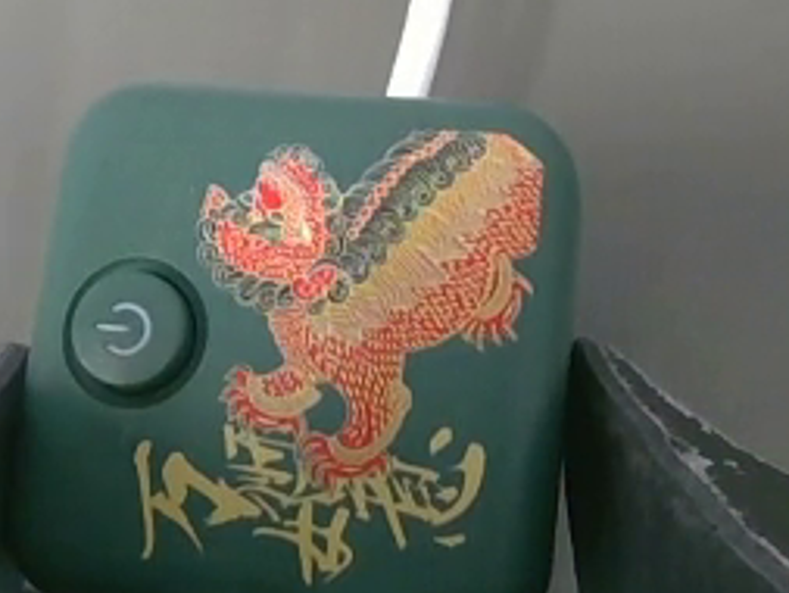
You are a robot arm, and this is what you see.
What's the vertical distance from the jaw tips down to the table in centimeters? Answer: 6.9
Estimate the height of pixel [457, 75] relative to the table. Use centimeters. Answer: 0.0
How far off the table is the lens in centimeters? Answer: 19.8
